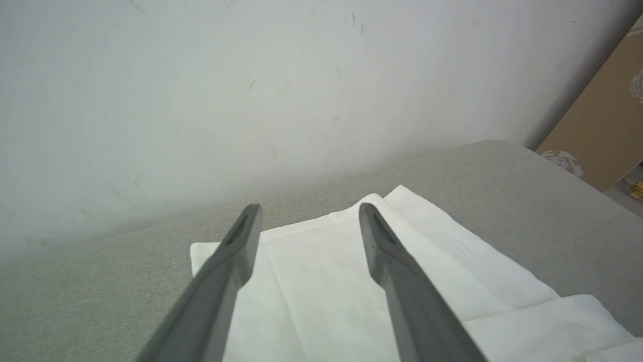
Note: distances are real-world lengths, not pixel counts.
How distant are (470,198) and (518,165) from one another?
0.212 metres

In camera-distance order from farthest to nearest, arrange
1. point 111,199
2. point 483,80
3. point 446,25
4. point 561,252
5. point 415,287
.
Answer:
point 483,80
point 446,25
point 111,199
point 561,252
point 415,287

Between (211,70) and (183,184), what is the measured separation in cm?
21.3

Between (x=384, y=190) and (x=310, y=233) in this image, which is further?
(x=384, y=190)

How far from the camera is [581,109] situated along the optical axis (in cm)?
78.5

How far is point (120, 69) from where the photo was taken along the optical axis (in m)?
0.316

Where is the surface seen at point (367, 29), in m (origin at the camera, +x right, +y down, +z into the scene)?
(0.083, -0.283, 0.421)

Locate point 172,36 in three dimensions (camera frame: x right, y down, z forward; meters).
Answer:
(-0.197, -0.207, 0.318)

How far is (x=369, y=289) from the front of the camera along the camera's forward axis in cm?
26.2

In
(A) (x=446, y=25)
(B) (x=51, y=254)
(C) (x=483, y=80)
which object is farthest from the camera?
(C) (x=483, y=80)

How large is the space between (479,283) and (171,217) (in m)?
0.520

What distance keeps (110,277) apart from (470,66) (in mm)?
772

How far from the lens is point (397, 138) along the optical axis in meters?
0.627

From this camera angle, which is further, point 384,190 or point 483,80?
point 483,80

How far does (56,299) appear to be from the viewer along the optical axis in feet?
0.765

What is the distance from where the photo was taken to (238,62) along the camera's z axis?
0.372 metres

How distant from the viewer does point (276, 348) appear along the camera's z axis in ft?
0.700

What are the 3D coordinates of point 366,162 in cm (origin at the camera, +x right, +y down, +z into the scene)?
(11.8, -7.6, 63.2)

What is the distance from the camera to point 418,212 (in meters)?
0.356

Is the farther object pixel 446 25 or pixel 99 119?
pixel 446 25

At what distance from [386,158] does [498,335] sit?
1.580 feet

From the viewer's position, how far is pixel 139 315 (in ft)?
0.748

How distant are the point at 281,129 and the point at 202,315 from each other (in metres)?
0.445
